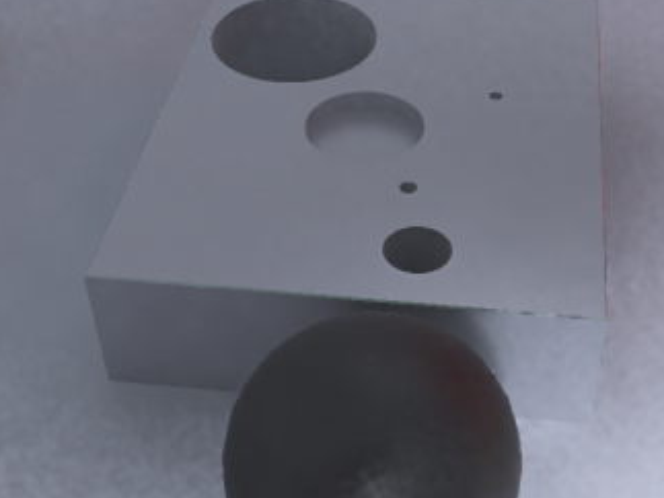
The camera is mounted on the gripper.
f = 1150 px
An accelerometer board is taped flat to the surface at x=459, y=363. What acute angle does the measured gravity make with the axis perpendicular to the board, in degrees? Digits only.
37
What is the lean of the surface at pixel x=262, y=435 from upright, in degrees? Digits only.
40
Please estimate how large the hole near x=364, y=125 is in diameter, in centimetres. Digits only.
3.6
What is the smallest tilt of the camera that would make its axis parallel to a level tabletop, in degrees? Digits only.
42
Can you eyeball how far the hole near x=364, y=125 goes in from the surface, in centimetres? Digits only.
0.7
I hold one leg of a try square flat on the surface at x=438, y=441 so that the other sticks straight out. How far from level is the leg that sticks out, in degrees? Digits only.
53
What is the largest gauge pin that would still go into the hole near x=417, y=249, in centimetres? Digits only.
1.8
